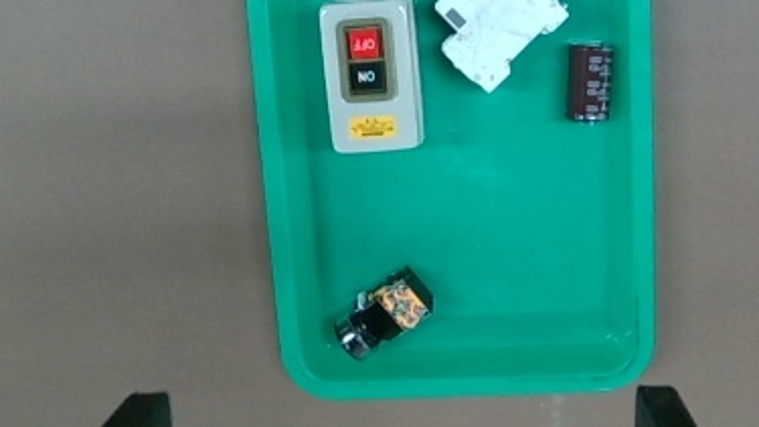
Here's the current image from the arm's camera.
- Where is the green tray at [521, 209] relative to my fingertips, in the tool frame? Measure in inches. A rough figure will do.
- Move the gripper 2 in right, 2 in down and 15 in forward.
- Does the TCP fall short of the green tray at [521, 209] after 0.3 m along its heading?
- Yes.
